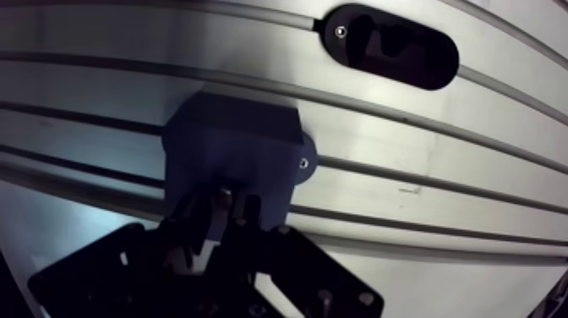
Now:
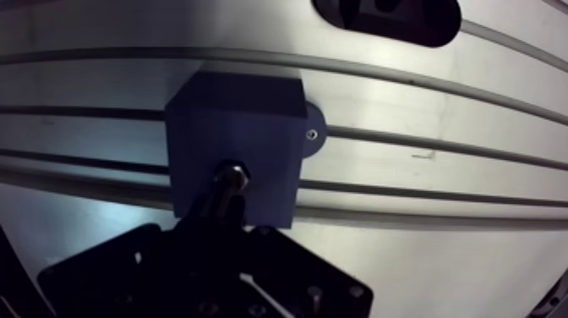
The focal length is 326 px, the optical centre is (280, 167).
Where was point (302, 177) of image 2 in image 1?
[292, 202]
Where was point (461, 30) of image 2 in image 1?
[458, 74]
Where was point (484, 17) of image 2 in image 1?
[482, 64]
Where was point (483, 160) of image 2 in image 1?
[467, 197]
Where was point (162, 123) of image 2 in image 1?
[159, 138]
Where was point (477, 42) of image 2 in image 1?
[472, 87]
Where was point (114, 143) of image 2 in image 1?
[111, 152]
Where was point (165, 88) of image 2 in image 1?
[166, 105]
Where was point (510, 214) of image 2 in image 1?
[489, 249]
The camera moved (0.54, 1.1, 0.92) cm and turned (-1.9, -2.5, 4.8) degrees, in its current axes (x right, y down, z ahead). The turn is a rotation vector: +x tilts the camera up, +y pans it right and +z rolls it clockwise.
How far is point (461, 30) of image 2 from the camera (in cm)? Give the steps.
In image 1: (458, 74)
Lens distortion: too large to triangulate
Estimated depth ≈ 19.7 cm
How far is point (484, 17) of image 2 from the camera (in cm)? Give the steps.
In image 1: (482, 64)
Lens distortion: too large to triangulate
Estimated depth ≈ 18.6 cm
